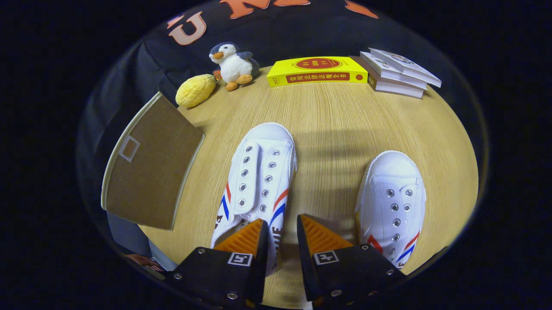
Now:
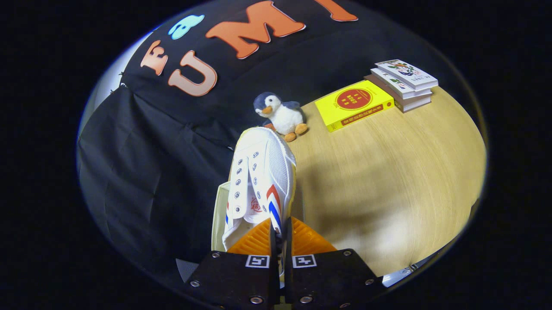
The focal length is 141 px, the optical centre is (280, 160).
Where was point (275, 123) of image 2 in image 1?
[222, 69]
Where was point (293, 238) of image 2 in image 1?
on the gripper
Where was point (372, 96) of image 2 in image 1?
[341, 65]
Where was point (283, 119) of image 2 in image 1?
[229, 66]
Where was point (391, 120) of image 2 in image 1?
[353, 91]
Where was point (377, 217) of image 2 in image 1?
hidden
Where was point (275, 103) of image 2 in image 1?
[229, 51]
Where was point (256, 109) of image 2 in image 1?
[209, 54]
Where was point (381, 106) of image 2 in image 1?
[347, 75]
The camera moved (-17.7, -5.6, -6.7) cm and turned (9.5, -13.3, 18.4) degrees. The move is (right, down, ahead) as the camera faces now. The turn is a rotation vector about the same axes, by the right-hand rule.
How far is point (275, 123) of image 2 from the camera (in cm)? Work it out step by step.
Same point in image 1: (222, 69)
Lens distortion: too large to triangulate
Estimated depth ≈ 51.9 cm
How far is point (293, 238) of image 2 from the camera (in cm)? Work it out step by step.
Same point in image 1: it moves with the camera, so can't triangulate
Estimated depth ≈ 9.5 cm
